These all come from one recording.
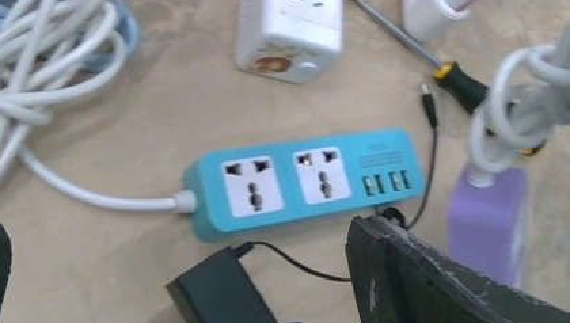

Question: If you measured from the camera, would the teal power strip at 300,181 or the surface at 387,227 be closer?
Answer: The surface at 387,227

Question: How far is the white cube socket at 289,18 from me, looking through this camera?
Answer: 36.2cm

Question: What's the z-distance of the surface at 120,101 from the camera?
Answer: 35.5cm

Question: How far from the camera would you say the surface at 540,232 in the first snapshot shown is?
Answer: 48.7cm

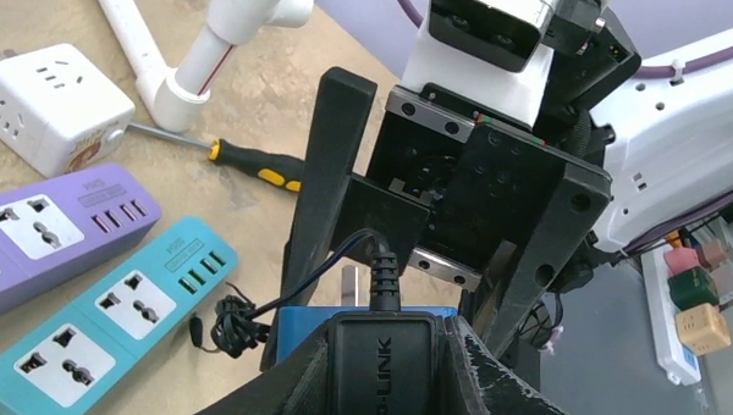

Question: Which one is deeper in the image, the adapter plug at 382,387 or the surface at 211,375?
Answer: The surface at 211,375

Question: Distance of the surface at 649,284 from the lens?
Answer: 88.9cm

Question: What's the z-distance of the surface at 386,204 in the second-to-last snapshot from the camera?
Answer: 42.1cm

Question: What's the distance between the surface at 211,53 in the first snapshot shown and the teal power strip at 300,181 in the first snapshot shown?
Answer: 11.0cm

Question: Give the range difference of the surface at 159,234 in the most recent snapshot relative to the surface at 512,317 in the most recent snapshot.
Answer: 18.4cm

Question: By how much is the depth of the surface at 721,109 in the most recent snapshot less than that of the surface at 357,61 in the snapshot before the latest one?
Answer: 12.8cm

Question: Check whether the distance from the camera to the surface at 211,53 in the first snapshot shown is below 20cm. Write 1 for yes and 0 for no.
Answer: 0

